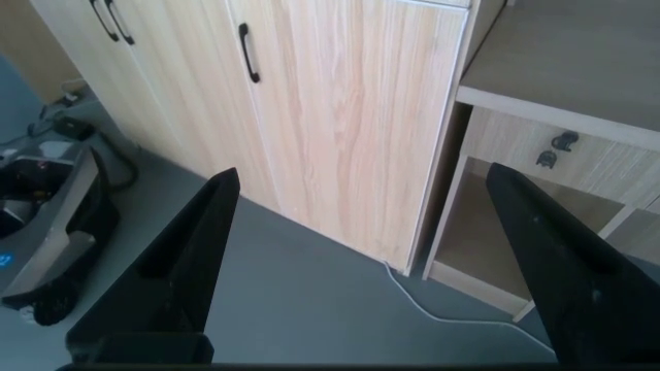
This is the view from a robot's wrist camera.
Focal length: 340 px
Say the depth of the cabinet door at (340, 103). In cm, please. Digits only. 61.2
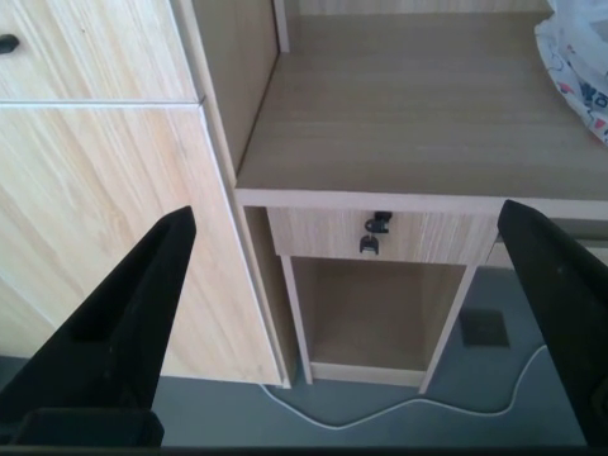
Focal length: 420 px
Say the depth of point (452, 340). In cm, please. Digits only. 98.8
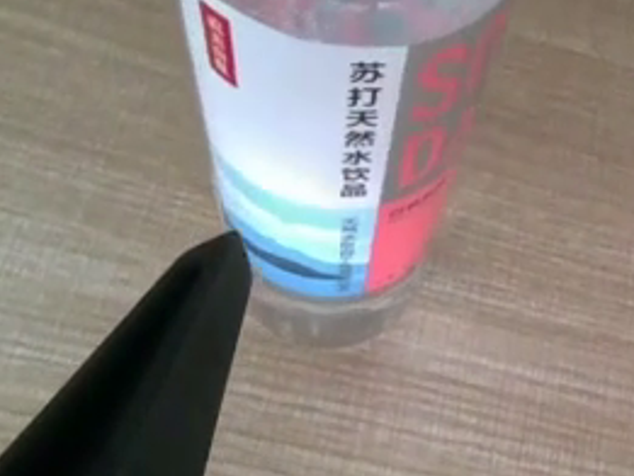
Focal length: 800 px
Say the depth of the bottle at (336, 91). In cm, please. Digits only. 12.5
